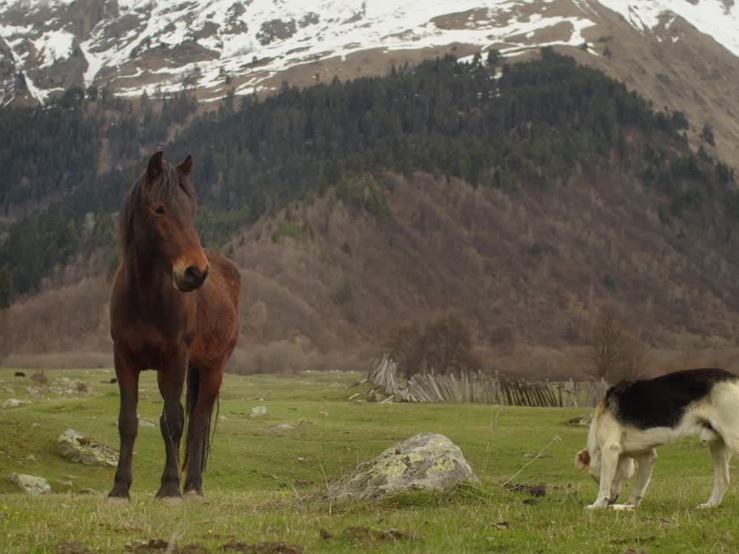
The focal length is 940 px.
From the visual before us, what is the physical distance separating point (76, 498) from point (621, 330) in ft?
201

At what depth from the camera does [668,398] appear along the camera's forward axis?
35.0 ft

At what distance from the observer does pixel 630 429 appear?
10829mm

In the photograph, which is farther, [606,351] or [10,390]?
[606,351]

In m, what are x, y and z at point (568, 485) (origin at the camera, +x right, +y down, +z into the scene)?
(3.04, 3.20, 14.31)

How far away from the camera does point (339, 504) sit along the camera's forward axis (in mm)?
11103

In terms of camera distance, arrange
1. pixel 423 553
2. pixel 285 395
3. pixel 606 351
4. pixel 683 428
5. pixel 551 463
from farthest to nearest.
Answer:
pixel 606 351 → pixel 285 395 → pixel 551 463 → pixel 683 428 → pixel 423 553

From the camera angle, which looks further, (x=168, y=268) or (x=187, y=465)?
(x=187, y=465)

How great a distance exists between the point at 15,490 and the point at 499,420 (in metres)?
24.5

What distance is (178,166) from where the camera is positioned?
12059 millimetres

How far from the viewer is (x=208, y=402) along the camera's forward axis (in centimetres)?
1379

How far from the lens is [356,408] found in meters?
41.6

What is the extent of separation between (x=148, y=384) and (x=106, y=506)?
41128 mm

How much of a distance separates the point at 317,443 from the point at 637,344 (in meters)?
49.7

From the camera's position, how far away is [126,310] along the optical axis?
11390mm

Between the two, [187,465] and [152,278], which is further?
[187,465]

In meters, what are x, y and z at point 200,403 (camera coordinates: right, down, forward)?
(-2.48, 1.86, 13.75)

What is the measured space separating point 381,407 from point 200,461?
2919 centimetres

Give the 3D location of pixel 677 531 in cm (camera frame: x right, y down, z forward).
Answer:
(289, 238, 876)

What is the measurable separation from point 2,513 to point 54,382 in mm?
44391

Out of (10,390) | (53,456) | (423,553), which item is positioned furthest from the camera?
(10,390)

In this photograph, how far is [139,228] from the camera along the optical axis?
11295 millimetres

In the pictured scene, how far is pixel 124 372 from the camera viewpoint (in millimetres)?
11601
